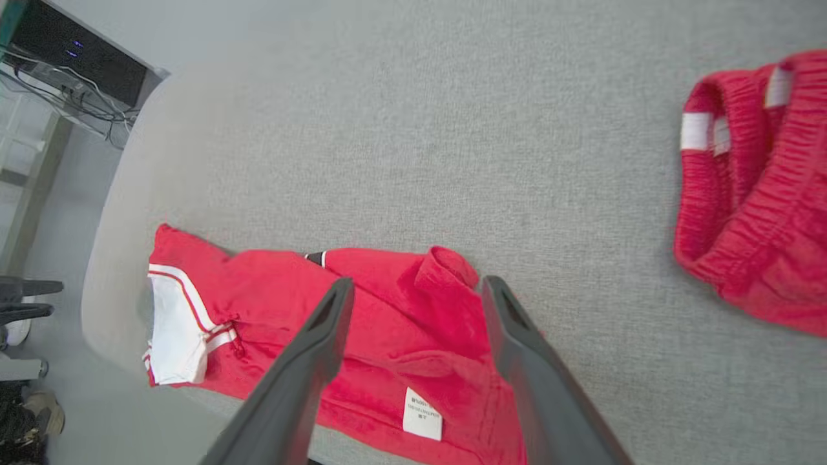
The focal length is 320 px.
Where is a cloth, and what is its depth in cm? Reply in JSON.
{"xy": [387, 323], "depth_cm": 19.6}
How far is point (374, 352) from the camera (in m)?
0.193
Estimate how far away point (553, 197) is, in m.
0.195
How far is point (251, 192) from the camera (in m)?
0.338
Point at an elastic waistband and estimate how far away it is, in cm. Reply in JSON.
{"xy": [756, 193], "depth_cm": 12.3}
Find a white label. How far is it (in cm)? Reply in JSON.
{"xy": [422, 413], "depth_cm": 18.9}
